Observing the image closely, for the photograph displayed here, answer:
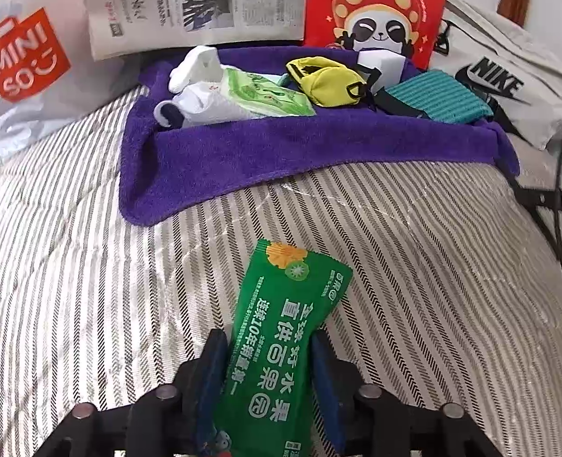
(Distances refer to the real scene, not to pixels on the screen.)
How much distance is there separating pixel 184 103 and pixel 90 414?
0.160 meters

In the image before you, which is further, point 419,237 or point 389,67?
point 389,67

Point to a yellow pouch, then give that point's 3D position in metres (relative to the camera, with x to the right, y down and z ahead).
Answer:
[327,80], at (0.045, -0.140, 0.241)

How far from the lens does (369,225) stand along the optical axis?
0.563ft

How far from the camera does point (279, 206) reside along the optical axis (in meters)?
0.176

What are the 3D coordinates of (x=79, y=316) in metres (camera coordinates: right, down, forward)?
(-0.108, 0.044, 0.119)

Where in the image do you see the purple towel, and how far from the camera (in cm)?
(295, 157), 17.9 cm

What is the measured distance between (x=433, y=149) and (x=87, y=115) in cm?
37.4

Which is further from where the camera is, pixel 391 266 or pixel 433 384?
pixel 391 266

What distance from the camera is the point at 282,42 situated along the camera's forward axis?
321 millimetres

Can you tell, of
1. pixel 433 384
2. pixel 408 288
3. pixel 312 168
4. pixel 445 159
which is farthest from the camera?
pixel 445 159

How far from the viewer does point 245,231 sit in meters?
0.161

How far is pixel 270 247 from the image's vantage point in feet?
0.478

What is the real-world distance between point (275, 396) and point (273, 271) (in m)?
0.059

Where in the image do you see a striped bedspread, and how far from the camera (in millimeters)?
[433, 268], 154 millimeters

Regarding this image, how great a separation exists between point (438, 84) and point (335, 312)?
0.291 meters

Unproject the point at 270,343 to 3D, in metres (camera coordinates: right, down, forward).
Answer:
(-0.004, 0.049, 0.113)

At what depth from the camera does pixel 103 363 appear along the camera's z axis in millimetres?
105

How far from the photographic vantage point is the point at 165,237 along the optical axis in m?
0.155

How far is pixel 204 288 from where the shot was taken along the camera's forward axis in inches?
5.36
